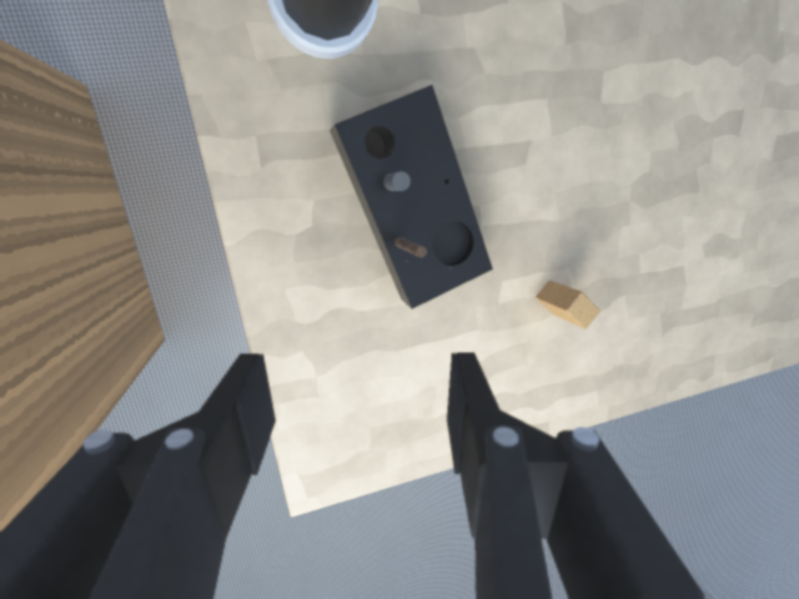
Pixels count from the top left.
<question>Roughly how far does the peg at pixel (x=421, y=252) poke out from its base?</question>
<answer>2.6 inches.</answer>
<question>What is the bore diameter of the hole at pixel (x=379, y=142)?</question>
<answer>1.1 inches.</answer>
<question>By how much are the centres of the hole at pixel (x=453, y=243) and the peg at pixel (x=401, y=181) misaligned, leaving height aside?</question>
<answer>3.3 inches.</answer>
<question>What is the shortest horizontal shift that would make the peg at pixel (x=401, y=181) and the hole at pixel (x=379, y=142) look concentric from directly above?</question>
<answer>1.3 inches.</answer>
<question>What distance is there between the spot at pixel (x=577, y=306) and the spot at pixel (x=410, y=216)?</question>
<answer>7.9 inches.</answer>
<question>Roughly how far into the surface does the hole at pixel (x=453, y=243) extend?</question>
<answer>0.4 inches.</answer>
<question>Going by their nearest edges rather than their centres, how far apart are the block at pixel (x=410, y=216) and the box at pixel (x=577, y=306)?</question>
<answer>3.4 inches.</answer>
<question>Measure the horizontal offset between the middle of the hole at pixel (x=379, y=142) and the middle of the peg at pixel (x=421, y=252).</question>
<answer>3.4 inches.</answer>
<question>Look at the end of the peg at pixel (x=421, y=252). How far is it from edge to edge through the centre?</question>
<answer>0.3 inches.</answer>
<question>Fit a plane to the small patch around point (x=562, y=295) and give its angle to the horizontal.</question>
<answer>90°.</answer>
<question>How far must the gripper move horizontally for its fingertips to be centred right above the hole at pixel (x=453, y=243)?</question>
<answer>5.5 inches.</answer>
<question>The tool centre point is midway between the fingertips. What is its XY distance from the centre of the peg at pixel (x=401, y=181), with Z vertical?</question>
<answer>3.9 inches.</answer>
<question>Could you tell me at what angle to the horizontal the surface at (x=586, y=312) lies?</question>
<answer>0°.</answer>
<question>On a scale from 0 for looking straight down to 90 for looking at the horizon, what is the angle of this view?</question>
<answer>21°.</answer>
